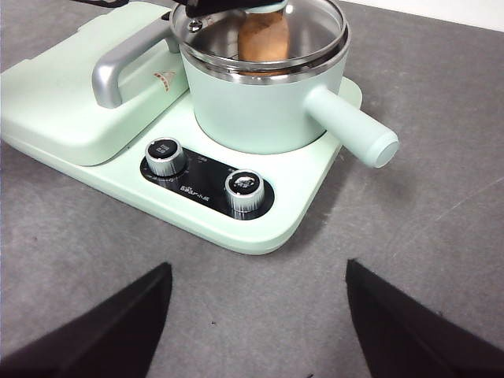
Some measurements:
Query: Do the fingers need to come up or go down in the wrist cam's view to aim at the small steamer at x=268, y=102? Tell me briefly.
Result: Up, in its own frame.
Query: how much sideways and how much vertical for the gripper to target the orange-brown potato at x=263, y=35
Round it. Tell me briefly.
Result: Slide 0 centimetres to the right and 8 centimetres up.
Query: By how much should the gripper move forward to bring its tips level with the small steamer at x=268, y=102? Round it. Tell me briefly.
Result: Approx. 20 centimetres.
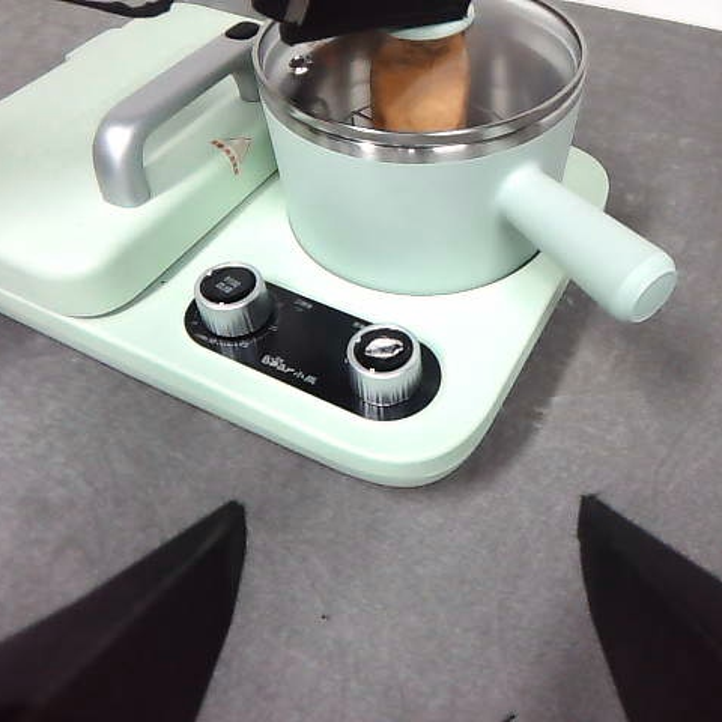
Query: Do the fingers need to come up or go down in the wrist cam's view to aim at the potato at x=417, y=78? Tell me briefly.
Result: Up, in its own frame.
Query: By how much should the gripper move forward to bring its tips level with the potato at x=417, y=78? Round it. Tell me briefly.
Result: Approx. 24 centimetres.
